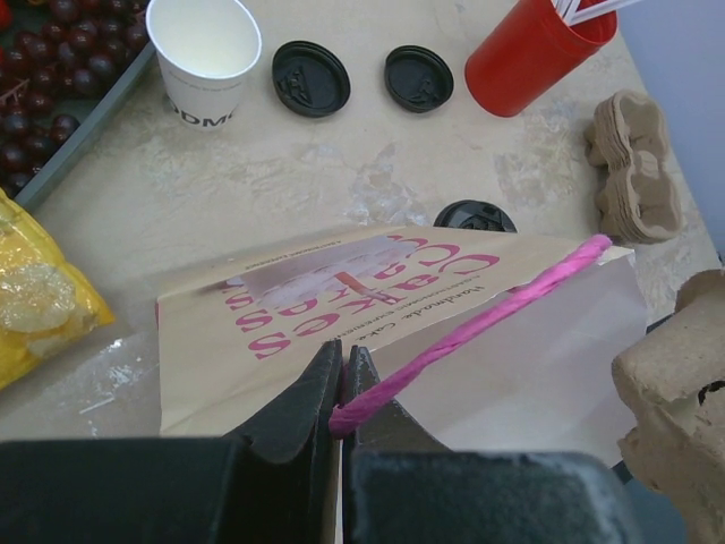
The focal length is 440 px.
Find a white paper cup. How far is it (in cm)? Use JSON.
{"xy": [205, 51], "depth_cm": 36.0}
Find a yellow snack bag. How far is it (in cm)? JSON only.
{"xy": [34, 299], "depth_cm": 30.2}
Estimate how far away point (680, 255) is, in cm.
69.9
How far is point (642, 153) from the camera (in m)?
0.600
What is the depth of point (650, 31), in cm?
77.5
